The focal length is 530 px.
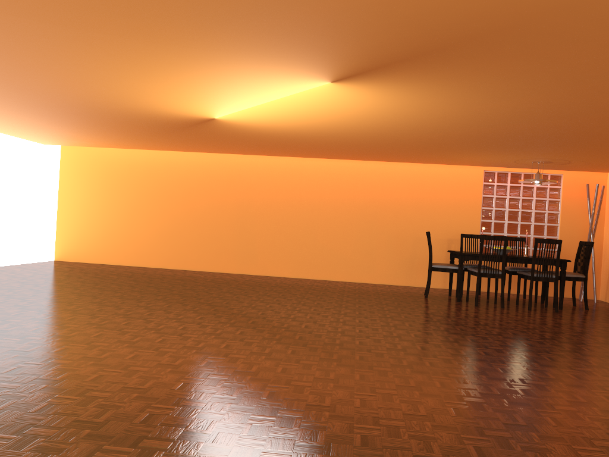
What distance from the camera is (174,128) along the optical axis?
557 cm

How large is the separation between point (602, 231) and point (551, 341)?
13.1 ft

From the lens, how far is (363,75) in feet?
10.5

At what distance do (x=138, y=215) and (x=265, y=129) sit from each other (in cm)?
352

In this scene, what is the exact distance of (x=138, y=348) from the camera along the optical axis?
3.12 metres

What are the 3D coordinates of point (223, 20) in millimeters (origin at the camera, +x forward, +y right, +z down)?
(2452, -377, -966)

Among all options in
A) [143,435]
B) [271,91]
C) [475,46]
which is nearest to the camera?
[143,435]

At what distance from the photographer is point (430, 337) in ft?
13.1

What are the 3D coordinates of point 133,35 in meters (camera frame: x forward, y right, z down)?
(2.73, -0.89, -1.00)

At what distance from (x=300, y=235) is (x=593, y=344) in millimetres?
4380

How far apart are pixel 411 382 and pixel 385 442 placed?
833 millimetres

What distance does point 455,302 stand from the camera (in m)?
6.09

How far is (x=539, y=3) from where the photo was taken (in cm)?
207

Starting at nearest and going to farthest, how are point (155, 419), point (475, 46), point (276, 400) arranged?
point (155, 419), point (276, 400), point (475, 46)

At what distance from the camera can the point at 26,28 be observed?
8.94 feet

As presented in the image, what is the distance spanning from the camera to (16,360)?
2723mm

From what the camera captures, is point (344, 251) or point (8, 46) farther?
point (344, 251)

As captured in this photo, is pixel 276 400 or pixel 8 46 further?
pixel 8 46

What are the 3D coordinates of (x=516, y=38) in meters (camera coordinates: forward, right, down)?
(2.45, 0.99, -0.88)

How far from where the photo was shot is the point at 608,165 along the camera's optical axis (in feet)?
20.4

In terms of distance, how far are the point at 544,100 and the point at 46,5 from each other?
9.83 feet

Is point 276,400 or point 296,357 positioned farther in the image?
point 296,357

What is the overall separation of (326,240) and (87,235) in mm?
3643
